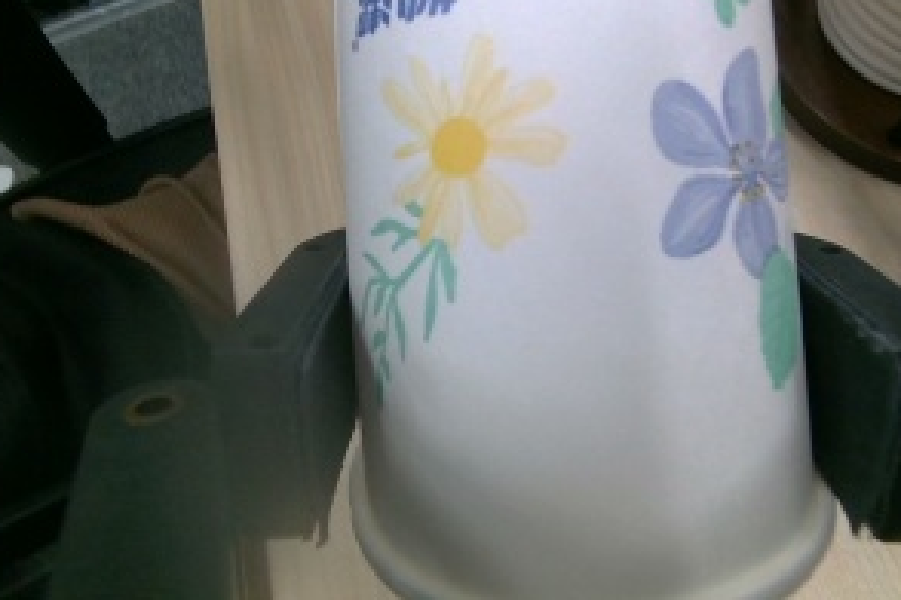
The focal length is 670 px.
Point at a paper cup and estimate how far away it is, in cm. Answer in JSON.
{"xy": [583, 469], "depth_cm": 5.5}
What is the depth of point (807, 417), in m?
0.066
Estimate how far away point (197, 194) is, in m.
0.339
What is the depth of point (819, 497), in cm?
6.7
